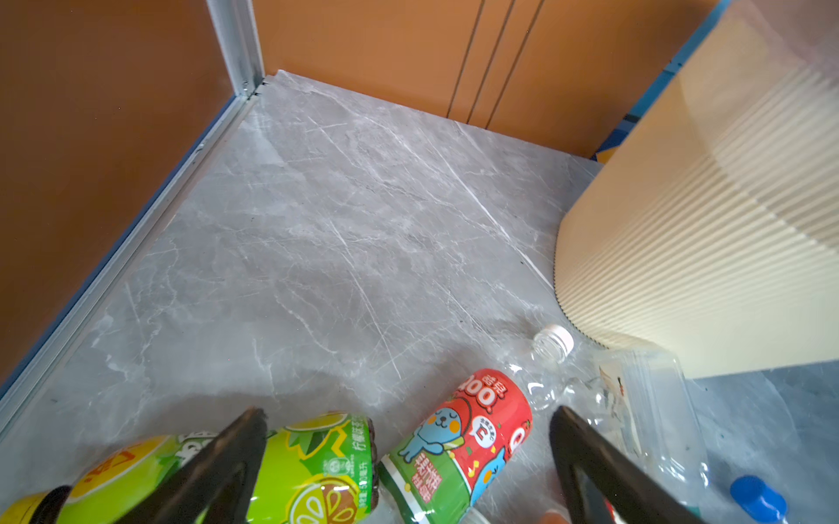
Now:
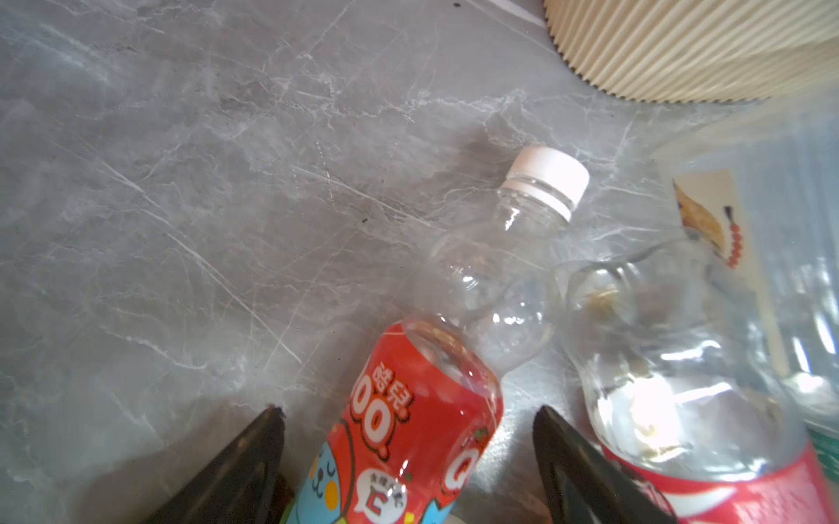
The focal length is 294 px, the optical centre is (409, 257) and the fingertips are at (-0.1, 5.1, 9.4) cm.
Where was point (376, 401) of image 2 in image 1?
[486, 388]
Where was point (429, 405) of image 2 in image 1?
[513, 396]
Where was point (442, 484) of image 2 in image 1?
[509, 440]
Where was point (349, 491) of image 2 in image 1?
[467, 424]
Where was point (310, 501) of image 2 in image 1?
[435, 430]
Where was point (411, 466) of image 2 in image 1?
[501, 421]
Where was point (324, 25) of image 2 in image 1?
[466, 237]
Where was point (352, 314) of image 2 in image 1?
[440, 364]
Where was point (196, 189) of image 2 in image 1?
[378, 261]
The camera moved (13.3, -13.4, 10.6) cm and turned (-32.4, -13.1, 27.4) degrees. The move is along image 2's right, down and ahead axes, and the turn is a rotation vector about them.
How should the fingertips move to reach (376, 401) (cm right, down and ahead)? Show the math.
Same point in image 1: (486, 388)
Lens distortion: small
With the camera's turn undone = (486, 388) rotated by (32.4, 13.1, -27.4) degrees = (573, 154)
Parallax in y = 154 - 401 = -247 px
Pixels from centre = 154 - 257 = -103 px
Depth = (focal length * move down - pixels from centre * move ahead) / parallax = (294 * (-13.4) - (-103) * 10.6) / (-247) = (-3939.6 - (-1091.8)) / (-247) = -2847.8 / (-247) = 11.5 cm
Right of the camera: about -1.3 cm
Down from the camera: about 5.3 cm
Offset = (right, down, depth) - fingertips = (-1.3, 5.3, 11.5) - (-0.1, 5.1, 9.4) = (-1.2, 0.2, 2.1) cm
Between the fingers? no
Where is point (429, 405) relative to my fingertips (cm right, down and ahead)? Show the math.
Same point in image 1: (513, 396)
Lens distortion: small
With the camera's turn undone = (513, 396) rotated by (32.4, 13.1, -27.4) degrees = (606, 147)
Parallax in y = 147 - 405 = -258 px
Pixels from centre = 147 - 257 = -110 px
Depth = (focal length * move down - pixels from centre * move ahead) / parallax = (294 * (-13.4) - (-110) * 10.6) / (-258) = (-3939.6 - (-1166)) / (-258) = -2773.6 / (-258) = 10.8 cm
Right of the camera: about 0.7 cm
Down from the camera: about 5.0 cm
Offset = (right, down, depth) - fingertips = (0.7, 5.0, 10.8) - (-0.1, 5.1, 9.4) = (0.8, -0.1, 1.4) cm
Between the fingers? maybe
